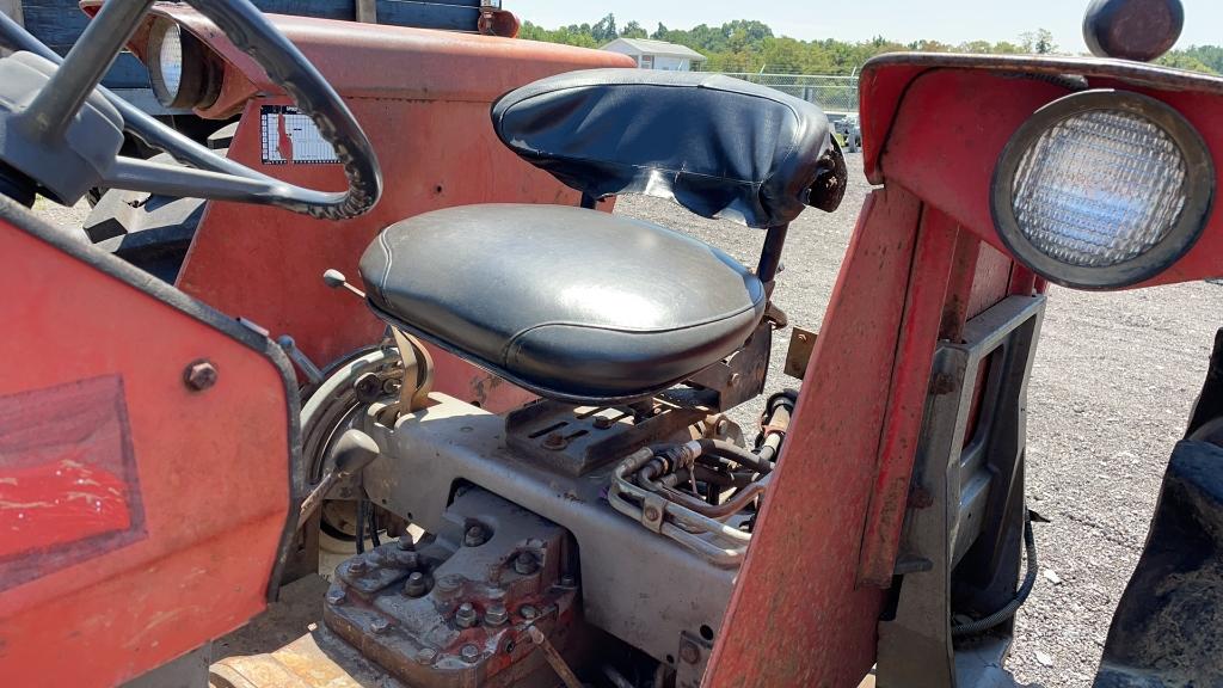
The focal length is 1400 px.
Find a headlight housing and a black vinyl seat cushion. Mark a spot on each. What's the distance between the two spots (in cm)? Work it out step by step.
Headlight housing: pixel (1104, 190), depth ≈ 109.0 cm
Black vinyl seat cushion: pixel (563, 296), depth ≈ 138.5 cm
Gap across the image ≈ 43.6 cm
Depth gap = 138.5 - 109.0 = 29.5 cm
Straight-line distance = √(gap across the image² + depth gap²) = √(43.6² + 29.5²) = 52.6 cm
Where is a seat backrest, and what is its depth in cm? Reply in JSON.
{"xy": [676, 142], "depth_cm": 167.0}
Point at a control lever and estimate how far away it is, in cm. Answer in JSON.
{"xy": [340, 470], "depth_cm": 158.4}
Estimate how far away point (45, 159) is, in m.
1.022
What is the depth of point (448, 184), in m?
1.916
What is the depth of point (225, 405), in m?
1.095
